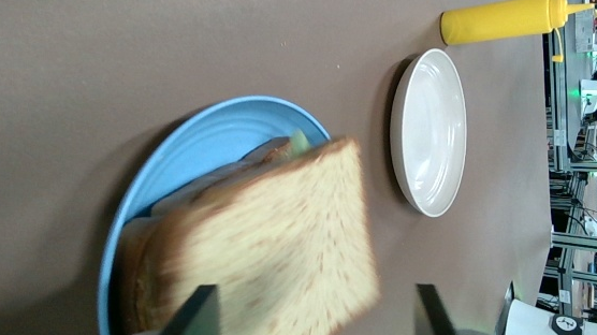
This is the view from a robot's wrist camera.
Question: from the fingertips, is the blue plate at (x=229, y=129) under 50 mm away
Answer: Nope

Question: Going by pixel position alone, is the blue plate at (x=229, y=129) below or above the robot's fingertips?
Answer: Above

